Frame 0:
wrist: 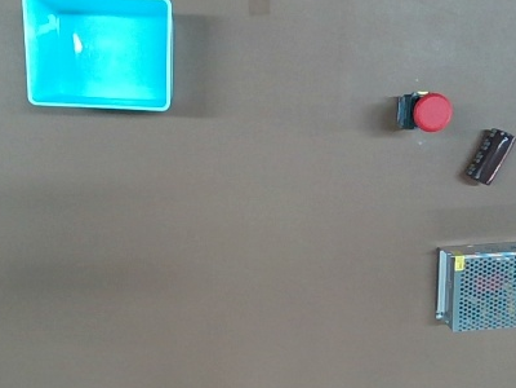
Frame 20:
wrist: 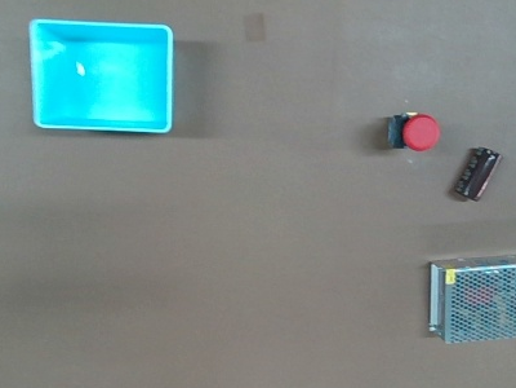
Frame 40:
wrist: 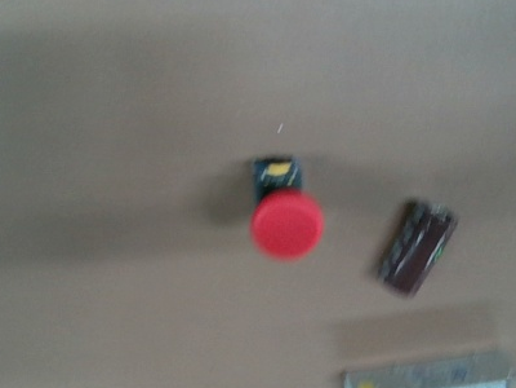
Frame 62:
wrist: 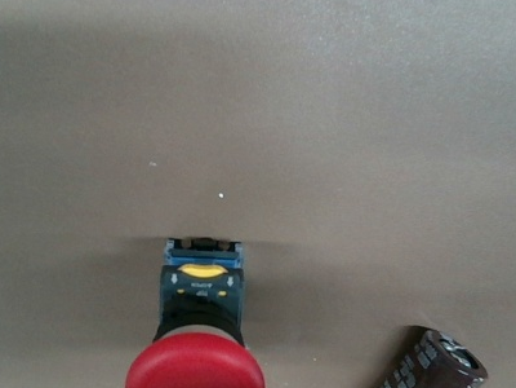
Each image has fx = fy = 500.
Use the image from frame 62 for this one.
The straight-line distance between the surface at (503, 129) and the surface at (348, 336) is 4 inches.
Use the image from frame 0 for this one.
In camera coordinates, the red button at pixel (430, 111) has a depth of 20 inches.
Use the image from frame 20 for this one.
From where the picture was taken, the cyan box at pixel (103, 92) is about 23 inches away.
